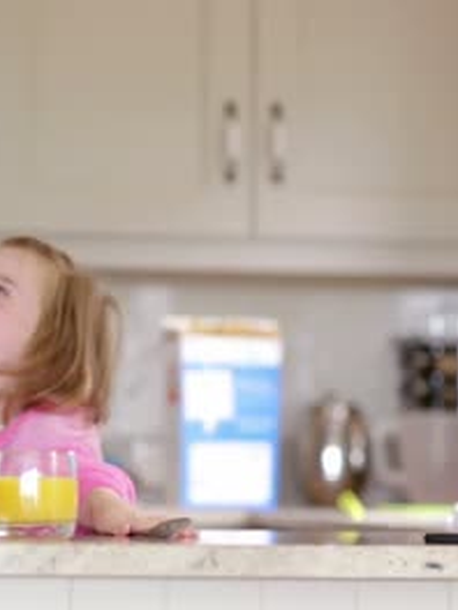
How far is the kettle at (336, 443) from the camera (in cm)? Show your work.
Edges: (334, 394), (333, 505)
Actual size ≈ 24.1 cm
Size in pixels = √((334 − 333)² + (505 − 394)²) = 111 px
Focal length ≈ 2820 px
Depth = focal length × actual size ÷ size in pixels = 2820 × 24.1 ÷ 111 = 612.3 cm
